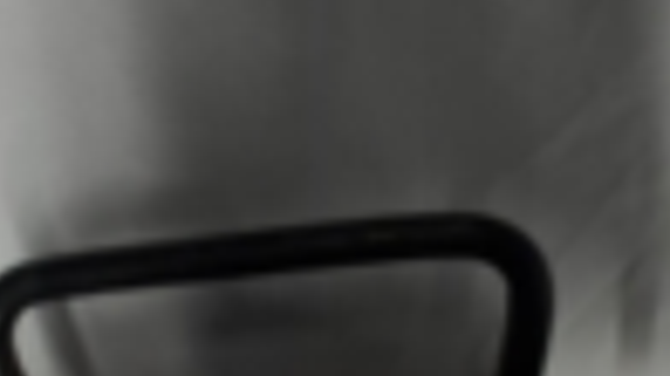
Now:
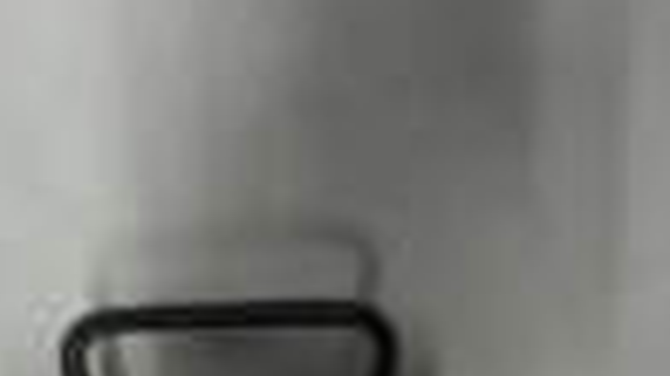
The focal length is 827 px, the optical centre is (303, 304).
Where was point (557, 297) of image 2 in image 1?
out of view
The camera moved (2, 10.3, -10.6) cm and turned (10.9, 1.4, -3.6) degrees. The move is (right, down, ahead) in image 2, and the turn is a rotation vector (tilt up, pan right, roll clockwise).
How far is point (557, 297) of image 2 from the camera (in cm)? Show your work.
In image 1: out of view, so can't triangulate
Depth by eye ~ 30.1 cm
